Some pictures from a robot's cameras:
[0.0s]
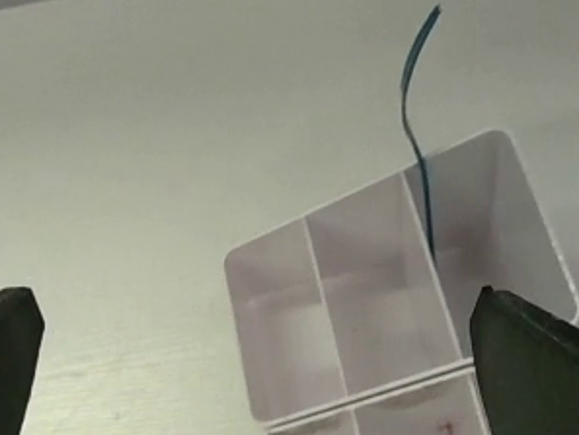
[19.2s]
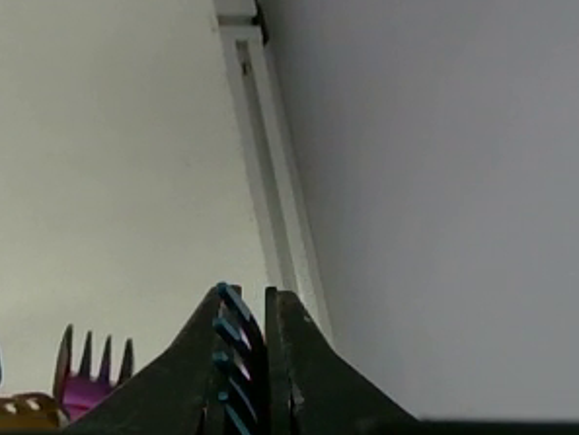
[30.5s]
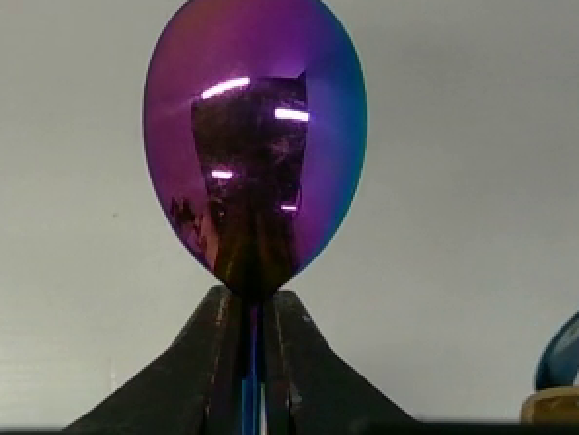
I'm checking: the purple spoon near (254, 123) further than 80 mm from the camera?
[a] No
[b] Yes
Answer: [b] Yes
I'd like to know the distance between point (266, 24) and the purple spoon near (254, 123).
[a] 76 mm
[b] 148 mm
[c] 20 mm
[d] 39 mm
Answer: [c] 20 mm
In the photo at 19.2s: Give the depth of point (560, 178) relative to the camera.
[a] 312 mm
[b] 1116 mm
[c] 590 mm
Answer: [a] 312 mm
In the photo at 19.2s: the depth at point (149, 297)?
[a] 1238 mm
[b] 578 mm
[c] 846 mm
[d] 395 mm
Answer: [d] 395 mm
